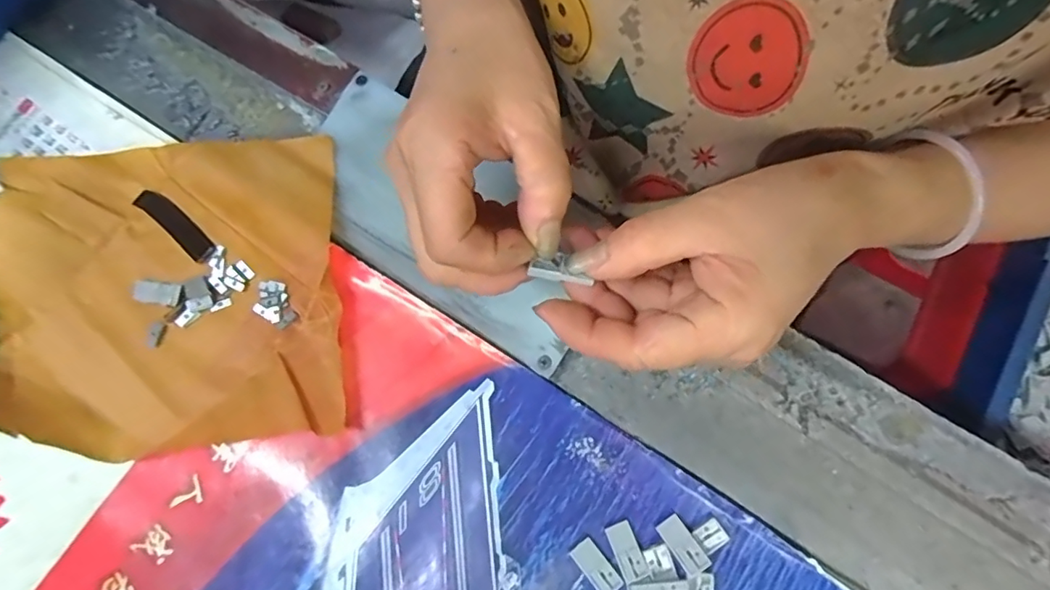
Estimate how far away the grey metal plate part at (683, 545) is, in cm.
27.1
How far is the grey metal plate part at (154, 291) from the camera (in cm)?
30.1
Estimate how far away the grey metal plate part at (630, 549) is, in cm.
27.2
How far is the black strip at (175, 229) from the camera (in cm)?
31.2
